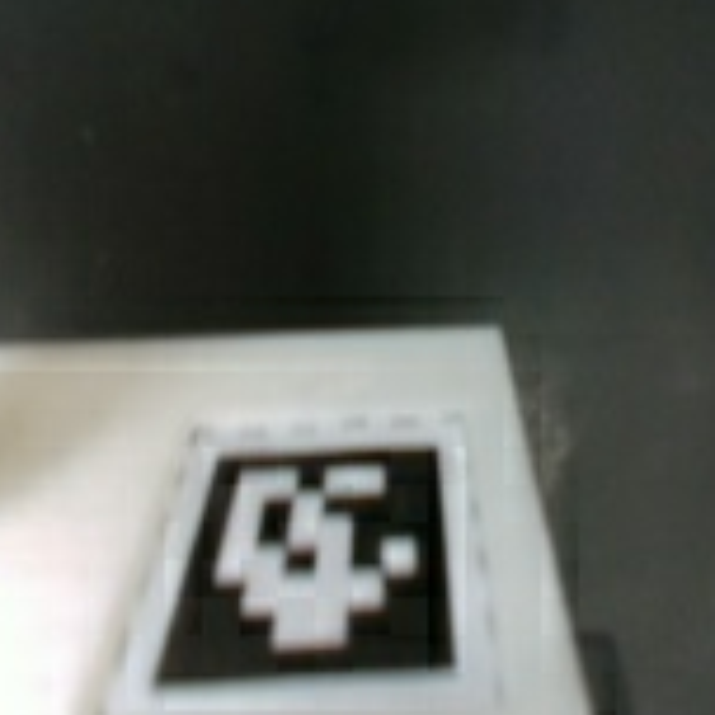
Along the camera's viewing axis, the point at (416, 181) is 12 cm out.
The camera sees the point at (651, 171) at a depth of 12 cm.
The segment joining the point at (684, 675) and the point at (416, 181) has a length of 8 cm.
Judging by eye, the point at (684, 675) is 15 cm from the camera.
Looking through the camera, the point at (435, 119) is about 12 cm away.
